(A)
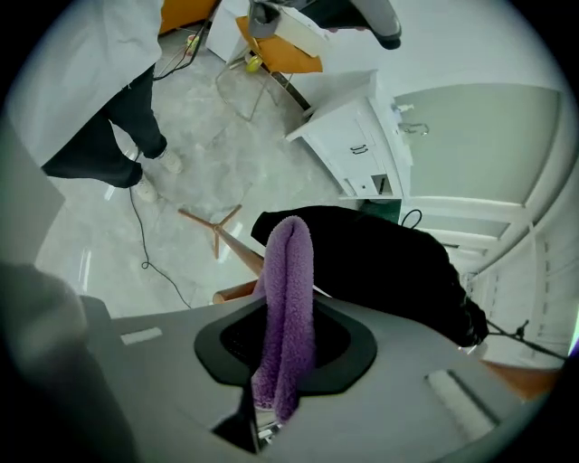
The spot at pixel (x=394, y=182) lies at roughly nine hundred forty-two millimetres from the camera.
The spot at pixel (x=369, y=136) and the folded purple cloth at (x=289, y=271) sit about one thousand thirty millimetres from each other.
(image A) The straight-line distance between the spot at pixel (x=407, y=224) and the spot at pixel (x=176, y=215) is three thousand three hundred forty-two millimetres.
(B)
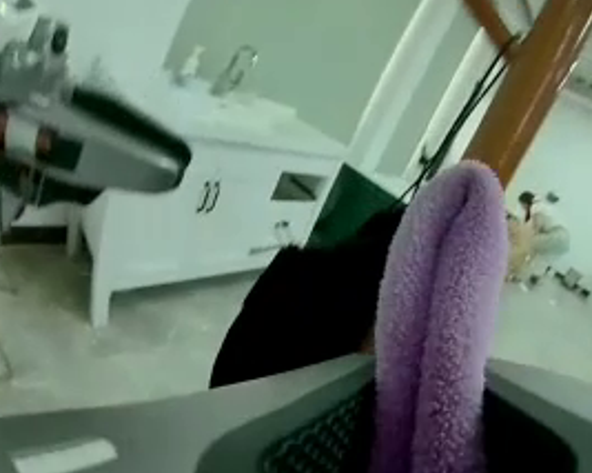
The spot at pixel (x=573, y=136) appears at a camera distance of three thousand one hundred fifty-three millimetres.
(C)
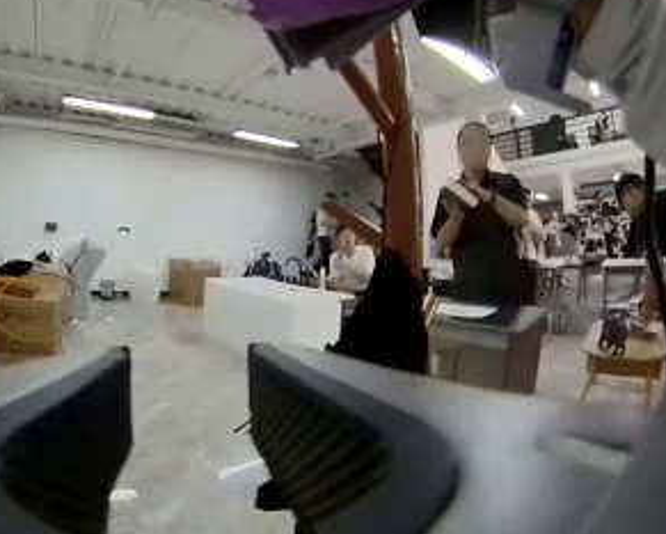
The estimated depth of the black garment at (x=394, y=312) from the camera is three hundred three millimetres.
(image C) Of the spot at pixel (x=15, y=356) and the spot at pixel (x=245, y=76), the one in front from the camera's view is the spot at pixel (x=15, y=356).
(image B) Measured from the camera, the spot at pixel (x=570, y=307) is two thousand nine hundred ninety-three millimetres away.
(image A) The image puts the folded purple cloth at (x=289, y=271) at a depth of eighty-six millimetres.
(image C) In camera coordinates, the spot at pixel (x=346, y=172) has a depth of five thousand eight hundred twenty-six millimetres.
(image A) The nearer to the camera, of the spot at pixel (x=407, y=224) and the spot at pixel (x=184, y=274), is the spot at pixel (x=184, y=274).
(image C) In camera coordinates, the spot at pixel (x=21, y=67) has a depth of two thousand ninety-four millimetres.
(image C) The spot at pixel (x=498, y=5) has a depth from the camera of one hundred eighty-one millimetres.
